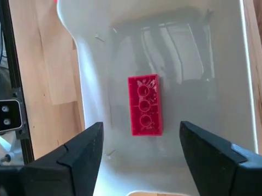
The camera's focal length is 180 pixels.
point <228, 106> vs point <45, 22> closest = point <228, 106>
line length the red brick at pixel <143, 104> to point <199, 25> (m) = 0.104
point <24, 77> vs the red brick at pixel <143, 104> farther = point <24, 77>
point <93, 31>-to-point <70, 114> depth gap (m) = 0.047
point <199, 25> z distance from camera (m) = 0.192
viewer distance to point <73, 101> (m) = 0.244
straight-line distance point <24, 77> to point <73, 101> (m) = 0.096
